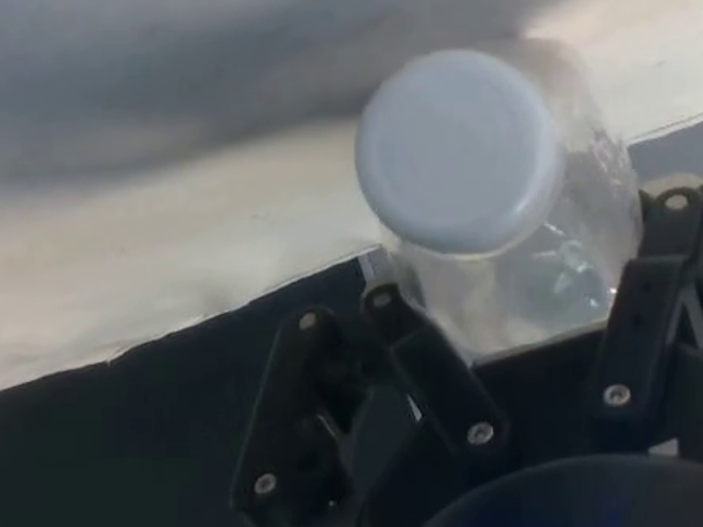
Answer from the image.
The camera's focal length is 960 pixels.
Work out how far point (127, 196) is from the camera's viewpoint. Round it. 26 cm
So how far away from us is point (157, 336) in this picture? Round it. 89 cm
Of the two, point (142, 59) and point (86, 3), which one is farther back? point (142, 59)
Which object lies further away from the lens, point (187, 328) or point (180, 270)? point (187, 328)
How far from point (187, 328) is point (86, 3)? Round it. 80 cm
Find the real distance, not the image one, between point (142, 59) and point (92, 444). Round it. 84 cm
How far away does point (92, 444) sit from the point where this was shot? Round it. 94 cm
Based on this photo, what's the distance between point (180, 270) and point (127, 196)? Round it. 20 cm
